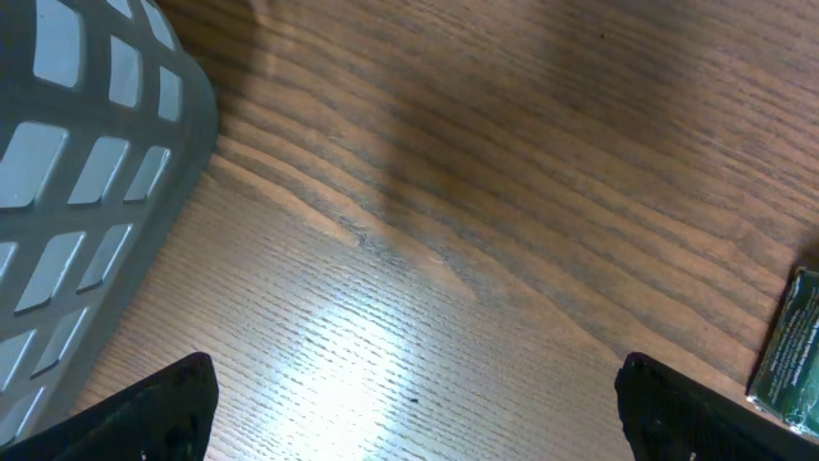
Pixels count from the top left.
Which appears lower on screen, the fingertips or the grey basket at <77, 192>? The fingertips
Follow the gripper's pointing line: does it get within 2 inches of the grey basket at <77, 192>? No
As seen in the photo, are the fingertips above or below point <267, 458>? Above
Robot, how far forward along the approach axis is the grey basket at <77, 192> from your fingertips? ~4.5 centimeters
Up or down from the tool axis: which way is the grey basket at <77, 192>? Up
